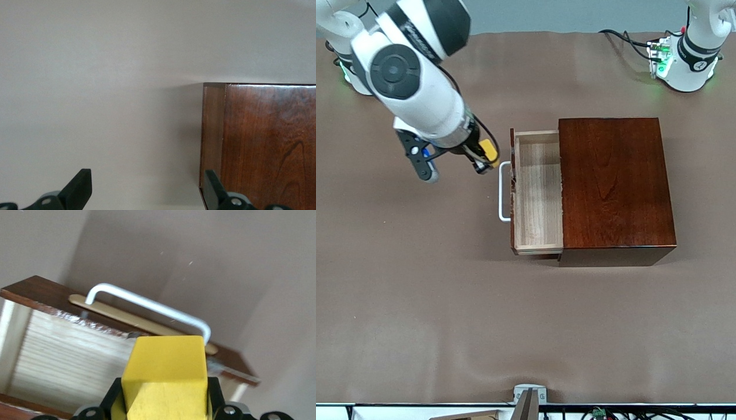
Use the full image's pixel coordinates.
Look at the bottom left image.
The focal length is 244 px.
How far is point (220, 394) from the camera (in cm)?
13.3
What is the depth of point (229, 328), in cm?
49.6
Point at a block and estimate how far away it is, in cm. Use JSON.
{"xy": [165, 386], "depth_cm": 13.4}
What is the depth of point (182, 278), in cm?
45.3
